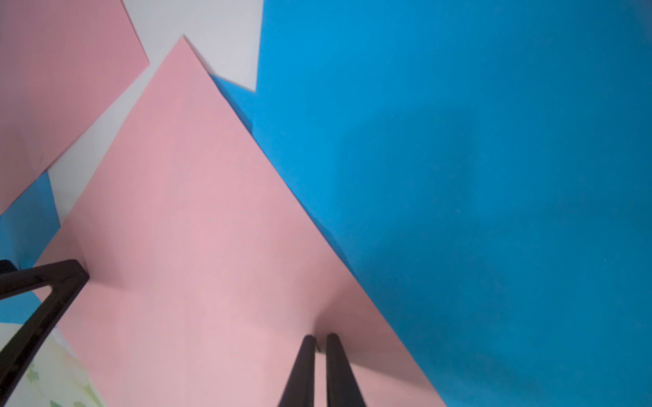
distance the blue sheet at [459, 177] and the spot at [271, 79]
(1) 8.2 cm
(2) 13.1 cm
1

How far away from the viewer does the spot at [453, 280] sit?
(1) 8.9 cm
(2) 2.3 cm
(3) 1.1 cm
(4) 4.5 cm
1

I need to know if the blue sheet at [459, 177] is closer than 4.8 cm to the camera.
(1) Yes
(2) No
2

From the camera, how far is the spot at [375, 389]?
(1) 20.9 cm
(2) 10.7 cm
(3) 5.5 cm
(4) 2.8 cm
2

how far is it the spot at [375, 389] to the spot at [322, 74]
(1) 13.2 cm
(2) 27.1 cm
1

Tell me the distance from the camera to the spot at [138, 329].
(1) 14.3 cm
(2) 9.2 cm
1

